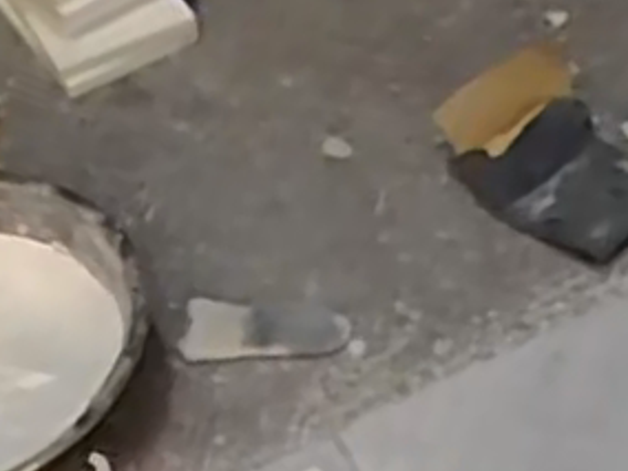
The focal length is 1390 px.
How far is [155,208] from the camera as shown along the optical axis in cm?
64.8

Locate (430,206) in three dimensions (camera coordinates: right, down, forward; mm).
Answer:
(55, -13, 651)

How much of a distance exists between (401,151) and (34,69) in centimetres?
20.4

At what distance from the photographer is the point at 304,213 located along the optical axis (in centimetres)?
65.4

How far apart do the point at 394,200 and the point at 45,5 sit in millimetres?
202

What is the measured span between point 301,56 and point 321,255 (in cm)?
14.4

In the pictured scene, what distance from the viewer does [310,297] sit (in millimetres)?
613

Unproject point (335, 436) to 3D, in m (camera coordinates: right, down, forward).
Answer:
(0.009, 0.081, 0.556)

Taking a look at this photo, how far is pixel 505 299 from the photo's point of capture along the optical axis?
0.610m

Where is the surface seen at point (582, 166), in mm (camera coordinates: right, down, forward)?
(127, -32, 653)

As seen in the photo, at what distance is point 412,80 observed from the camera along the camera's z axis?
71.8 centimetres

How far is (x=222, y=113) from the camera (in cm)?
70.4

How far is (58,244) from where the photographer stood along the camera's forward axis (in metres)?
0.608

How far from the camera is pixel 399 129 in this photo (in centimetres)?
69.2

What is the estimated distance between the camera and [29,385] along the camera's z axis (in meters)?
0.563

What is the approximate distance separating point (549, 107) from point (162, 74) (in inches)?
8.11
